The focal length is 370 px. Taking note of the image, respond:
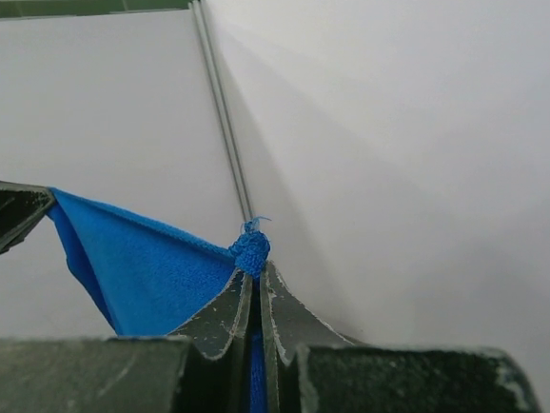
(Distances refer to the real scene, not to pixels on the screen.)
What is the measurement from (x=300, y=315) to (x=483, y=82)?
2.117 feet

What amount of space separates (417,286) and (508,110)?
1.355 feet

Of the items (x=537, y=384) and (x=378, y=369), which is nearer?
(x=378, y=369)

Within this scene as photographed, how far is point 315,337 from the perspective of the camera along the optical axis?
0.076m

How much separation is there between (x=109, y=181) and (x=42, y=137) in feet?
0.532

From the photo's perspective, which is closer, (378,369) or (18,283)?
(378,369)

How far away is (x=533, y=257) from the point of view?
2.115 feet

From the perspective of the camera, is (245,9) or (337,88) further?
(245,9)

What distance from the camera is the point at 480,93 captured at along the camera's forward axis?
0.609 metres

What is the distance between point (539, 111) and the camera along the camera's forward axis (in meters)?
0.564

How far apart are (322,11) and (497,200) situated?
0.483 metres

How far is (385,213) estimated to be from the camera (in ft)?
2.686

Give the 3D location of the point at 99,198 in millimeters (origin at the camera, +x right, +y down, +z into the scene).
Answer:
(-398, -18, 835)

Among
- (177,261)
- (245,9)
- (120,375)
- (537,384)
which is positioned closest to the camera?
(120,375)

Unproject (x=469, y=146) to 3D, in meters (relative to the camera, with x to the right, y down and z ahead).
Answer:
(0.336, -0.104, 0.649)

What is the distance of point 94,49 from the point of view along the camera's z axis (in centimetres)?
80.0

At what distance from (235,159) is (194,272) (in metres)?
0.916

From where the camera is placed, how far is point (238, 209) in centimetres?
113.1

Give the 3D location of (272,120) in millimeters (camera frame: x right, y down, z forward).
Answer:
(-6, -216, 943)

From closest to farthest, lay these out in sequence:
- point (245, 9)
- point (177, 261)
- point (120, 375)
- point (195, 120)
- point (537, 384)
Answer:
point (120, 375)
point (177, 261)
point (537, 384)
point (245, 9)
point (195, 120)

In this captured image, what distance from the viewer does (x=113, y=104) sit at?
2.752 ft

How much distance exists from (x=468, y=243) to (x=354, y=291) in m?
0.342

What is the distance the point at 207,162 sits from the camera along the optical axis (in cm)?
103.6
